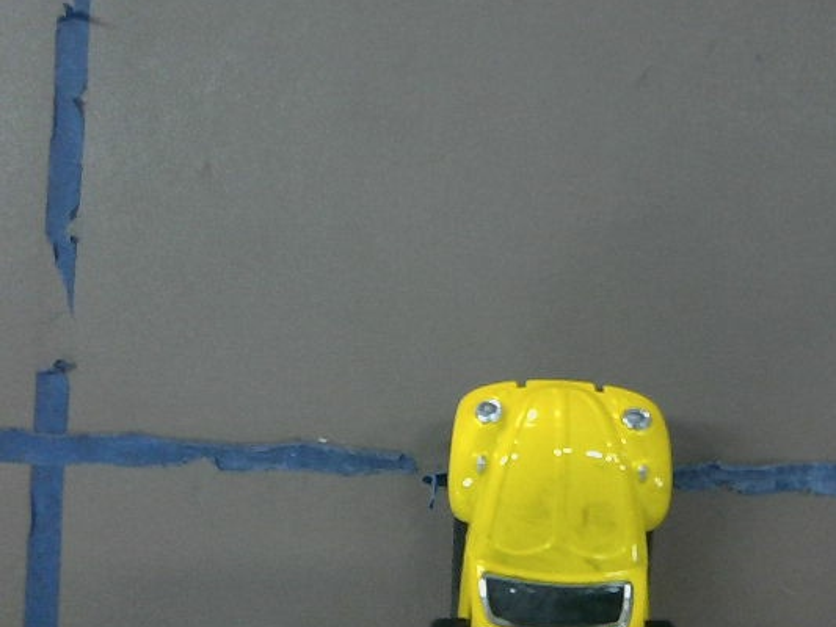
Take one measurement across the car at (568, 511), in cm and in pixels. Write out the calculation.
Physical span ≈ 4.4 cm
Opposite edges: (452, 511), (667, 511)
Apparent span = 667 - 452 = 215 px
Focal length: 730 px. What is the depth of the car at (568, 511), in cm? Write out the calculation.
Distance = focal length · physical span / apparent span = 730 · 4.4 / 215 = 14.9 cm
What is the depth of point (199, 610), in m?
0.202
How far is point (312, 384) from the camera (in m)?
0.204
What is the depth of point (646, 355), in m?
0.198
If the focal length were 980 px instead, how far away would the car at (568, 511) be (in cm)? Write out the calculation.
Distance = focal length · physical span / apparent span = 980 · 4.4 / 215 = 20.1 cm
